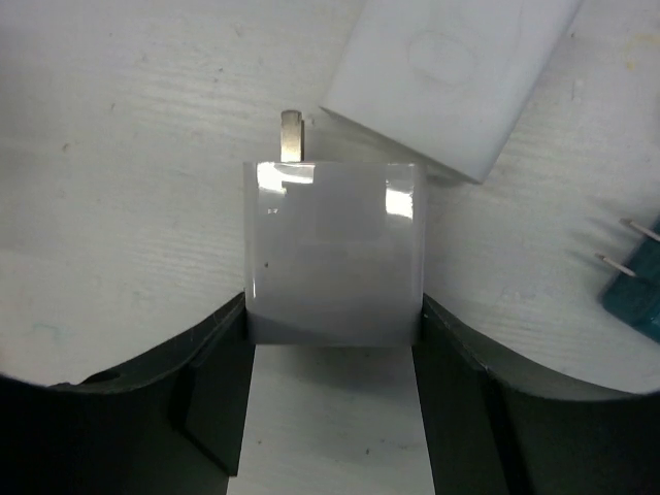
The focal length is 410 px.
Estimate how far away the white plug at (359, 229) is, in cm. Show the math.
Real size ≈ 5.4 cm
Edges: (244, 226), (424, 231)
Size in the image = √((424 − 244)² + (231 − 226)²) = 180 px
Depth = focal length × real size ÷ size in the image = 410 × 5.4 ÷ 180 = 12.3 cm
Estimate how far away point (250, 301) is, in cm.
12.5
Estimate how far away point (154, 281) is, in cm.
16.9
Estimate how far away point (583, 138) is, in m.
0.133
